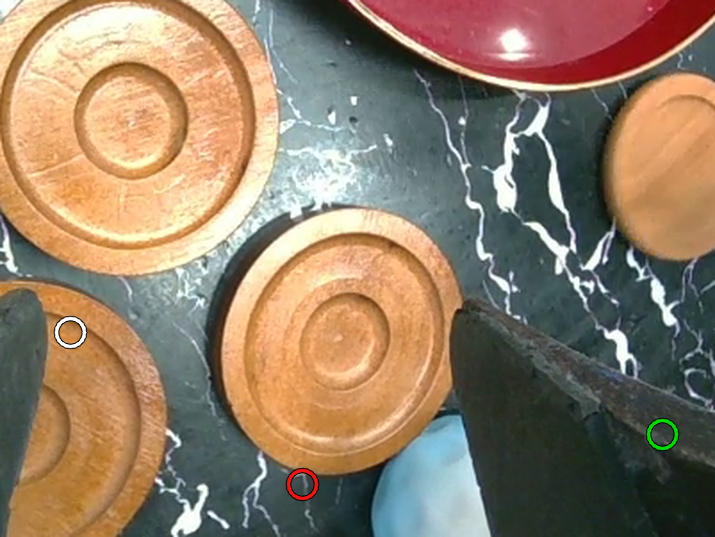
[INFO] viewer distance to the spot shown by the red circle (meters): 0.330
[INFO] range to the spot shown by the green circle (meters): 0.086
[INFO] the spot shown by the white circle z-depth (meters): 0.262
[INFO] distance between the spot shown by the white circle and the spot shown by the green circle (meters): 0.220
